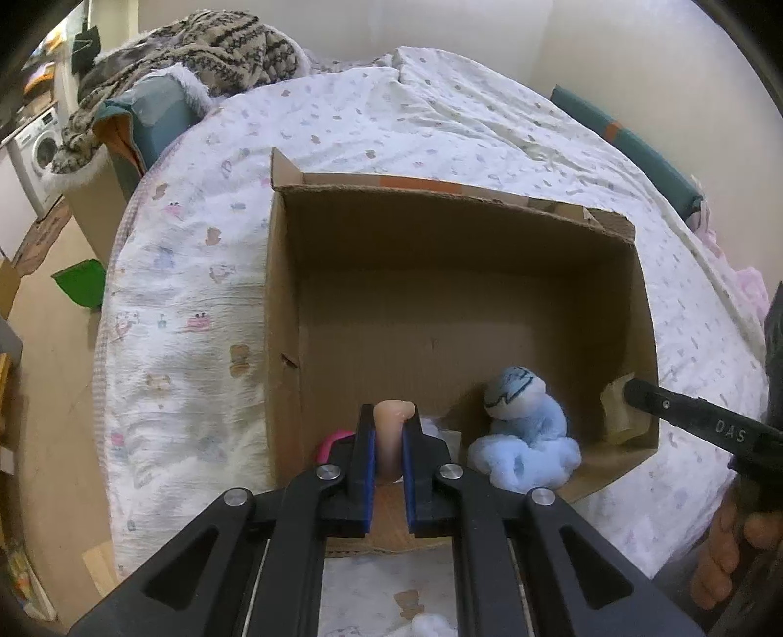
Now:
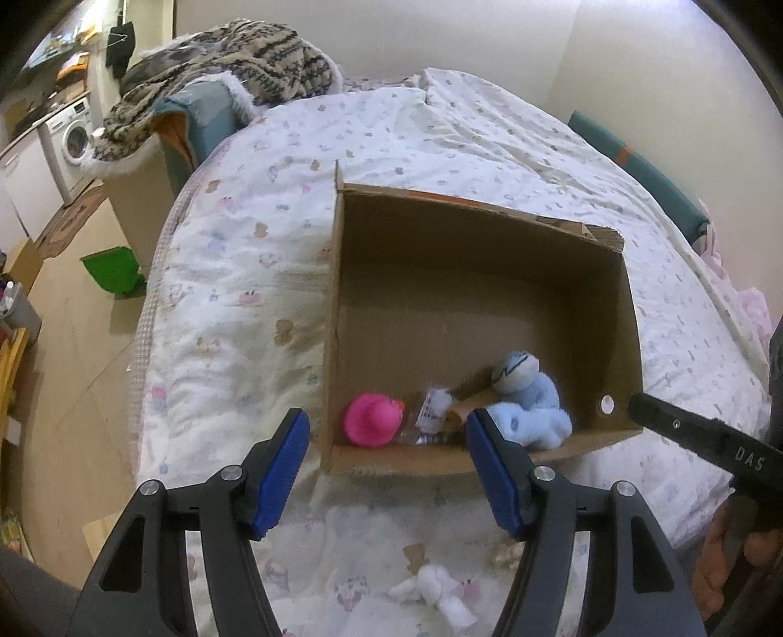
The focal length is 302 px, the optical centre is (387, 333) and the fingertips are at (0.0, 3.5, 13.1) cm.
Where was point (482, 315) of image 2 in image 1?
[472, 322]
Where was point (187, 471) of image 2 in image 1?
[154, 528]
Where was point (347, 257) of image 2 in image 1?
[301, 265]
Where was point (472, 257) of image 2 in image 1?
[457, 253]
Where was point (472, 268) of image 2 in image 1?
[456, 266]
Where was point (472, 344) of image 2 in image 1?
[462, 360]
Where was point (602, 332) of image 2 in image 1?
[612, 335]
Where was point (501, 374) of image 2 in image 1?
[499, 399]
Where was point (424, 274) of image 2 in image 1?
[399, 277]
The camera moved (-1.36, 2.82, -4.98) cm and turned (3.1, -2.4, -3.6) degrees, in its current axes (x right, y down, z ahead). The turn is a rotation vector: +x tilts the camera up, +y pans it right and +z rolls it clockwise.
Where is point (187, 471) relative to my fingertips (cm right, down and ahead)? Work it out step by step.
Same point in image 1: (154, 528)
Lens distortion: too large to triangulate
Depth by eye ≈ 18.6 cm
Right of the camera ≈ -16.2 cm
Down from the camera ≈ 11.2 cm
From the fingertips = (right, down, depth) - fingertips = (-16.2, 11.2, 18.6) - (0.0, 3.5, 13.1) = (-16.2, 7.7, 5.5) cm
Between the fingers? no
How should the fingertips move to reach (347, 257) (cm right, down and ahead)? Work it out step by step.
Same point in image 1: (301, 265)
Lens distortion: too large to triangulate
Depth by eye ≈ 27.8 cm
Right of the camera ≈ -3.8 cm
Down from the camera ≈ -7.2 cm
From the fingertips = (right, down, depth) - fingertips = (-3.8, -7.2, 27.8) - (0.0, 3.5, 13.1) = (-3.8, -10.7, 14.7) cm
Between the fingers? no
